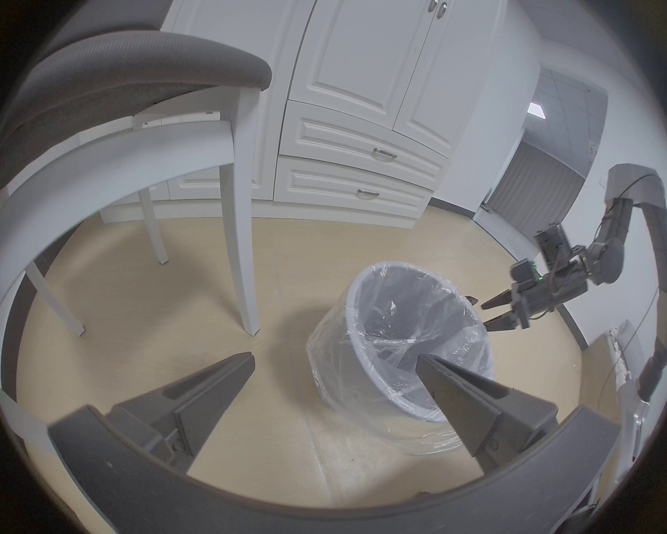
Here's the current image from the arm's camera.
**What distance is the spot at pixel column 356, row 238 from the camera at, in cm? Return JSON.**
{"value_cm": 77.6}

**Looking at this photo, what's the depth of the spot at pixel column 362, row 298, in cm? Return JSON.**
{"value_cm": 24.6}

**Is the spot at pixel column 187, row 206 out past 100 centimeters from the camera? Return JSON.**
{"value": false}

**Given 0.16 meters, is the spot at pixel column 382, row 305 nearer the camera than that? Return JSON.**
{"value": false}

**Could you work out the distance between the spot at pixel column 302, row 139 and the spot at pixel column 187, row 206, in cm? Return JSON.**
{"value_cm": 49.5}

